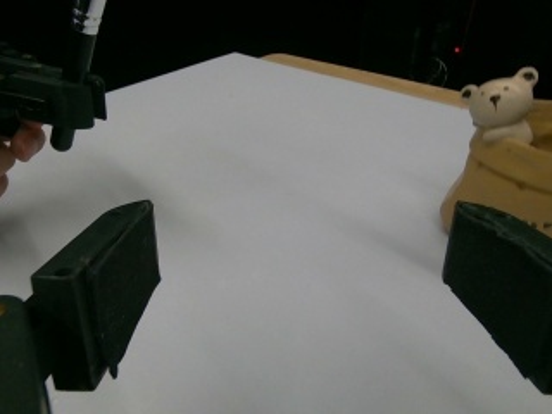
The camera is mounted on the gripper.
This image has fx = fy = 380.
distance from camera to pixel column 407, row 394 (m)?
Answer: about 0.170 m
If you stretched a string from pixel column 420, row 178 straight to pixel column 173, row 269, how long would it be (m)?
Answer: about 0.205 m
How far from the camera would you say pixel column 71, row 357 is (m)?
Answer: about 0.065 m
